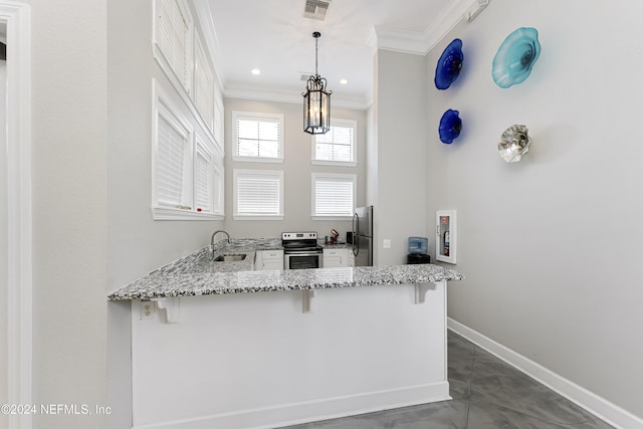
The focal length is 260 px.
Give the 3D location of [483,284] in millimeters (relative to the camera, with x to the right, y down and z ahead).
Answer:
(1664, 721, 2619)

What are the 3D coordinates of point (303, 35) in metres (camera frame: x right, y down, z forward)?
(-0.23, -2.39, 3.41)

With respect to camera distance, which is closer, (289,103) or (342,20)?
(342,20)

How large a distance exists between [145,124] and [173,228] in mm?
880

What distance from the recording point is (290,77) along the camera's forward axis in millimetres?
4531

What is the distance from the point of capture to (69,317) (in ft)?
3.86

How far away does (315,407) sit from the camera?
1626 mm

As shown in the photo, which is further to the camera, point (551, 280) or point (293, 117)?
point (293, 117)

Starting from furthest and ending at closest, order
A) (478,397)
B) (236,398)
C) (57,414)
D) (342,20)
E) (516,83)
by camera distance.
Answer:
(342,20) → (516,83) → (478,397) → (236,398) → (57,414)

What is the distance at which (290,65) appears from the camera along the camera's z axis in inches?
163

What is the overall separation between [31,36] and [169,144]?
0.97 meters

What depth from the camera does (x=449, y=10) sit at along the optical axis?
2.96 metres

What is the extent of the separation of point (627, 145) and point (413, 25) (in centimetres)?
268

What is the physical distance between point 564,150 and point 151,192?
295 centimetres

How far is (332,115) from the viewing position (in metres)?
5.24

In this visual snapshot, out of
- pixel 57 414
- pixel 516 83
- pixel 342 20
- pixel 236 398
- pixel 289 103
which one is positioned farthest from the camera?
pixel 289 103

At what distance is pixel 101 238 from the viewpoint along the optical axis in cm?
119

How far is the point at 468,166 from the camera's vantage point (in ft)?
9.20

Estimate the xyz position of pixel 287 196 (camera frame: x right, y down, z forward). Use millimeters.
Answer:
(-673, -362, 5109)

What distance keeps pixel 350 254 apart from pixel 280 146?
99.1 inches

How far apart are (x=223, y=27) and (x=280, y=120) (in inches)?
74.8

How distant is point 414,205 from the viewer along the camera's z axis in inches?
136

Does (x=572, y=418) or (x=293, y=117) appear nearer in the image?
(x=572, y=418)
